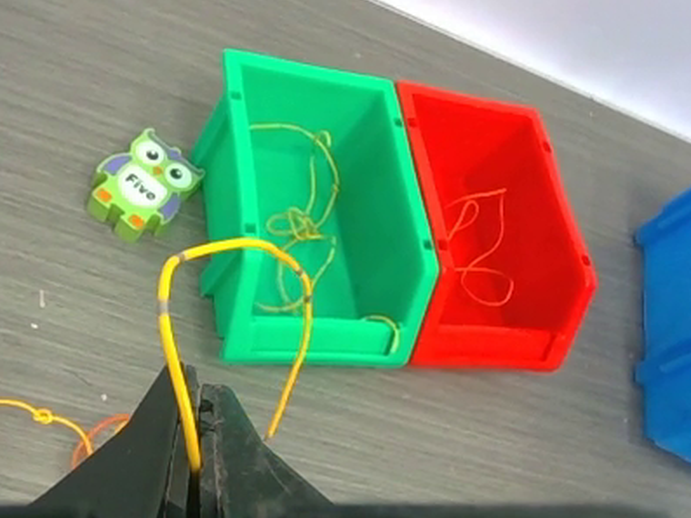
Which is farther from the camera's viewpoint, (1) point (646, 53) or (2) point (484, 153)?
(1) point (646, 53)

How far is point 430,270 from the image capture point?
1.470ft

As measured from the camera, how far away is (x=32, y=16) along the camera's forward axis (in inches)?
19.43

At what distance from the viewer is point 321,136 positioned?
0.518m

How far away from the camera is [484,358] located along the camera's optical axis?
496mm

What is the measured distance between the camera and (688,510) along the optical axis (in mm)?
567

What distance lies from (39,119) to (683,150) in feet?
1.993

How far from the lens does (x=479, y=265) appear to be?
0.574 m

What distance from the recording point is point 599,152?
2.374 ft

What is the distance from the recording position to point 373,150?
50.2 cm

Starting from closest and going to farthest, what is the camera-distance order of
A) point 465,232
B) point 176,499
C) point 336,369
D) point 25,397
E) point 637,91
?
1. point 176,499
2. point 25,397
3. point 336,369
4. point 465,232
5. point 637,91

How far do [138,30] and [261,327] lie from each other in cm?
25.8

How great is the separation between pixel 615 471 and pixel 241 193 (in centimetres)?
33.5

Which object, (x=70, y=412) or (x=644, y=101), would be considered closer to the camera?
(x=70, y=412)

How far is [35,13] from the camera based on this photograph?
49.7cm

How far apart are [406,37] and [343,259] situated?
25.1 cm

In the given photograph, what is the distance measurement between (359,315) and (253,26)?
9.83 inches

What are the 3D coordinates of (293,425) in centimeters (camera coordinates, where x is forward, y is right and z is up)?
(44.5, -3.2, -9.9)

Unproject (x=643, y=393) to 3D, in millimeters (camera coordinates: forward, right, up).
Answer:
(600, 217, -102)

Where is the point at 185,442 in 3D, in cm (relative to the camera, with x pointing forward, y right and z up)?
(10.2, -2.3, -2.6)

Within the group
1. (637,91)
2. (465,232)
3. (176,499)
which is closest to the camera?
(176,499)

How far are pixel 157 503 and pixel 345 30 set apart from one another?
0.602 metres
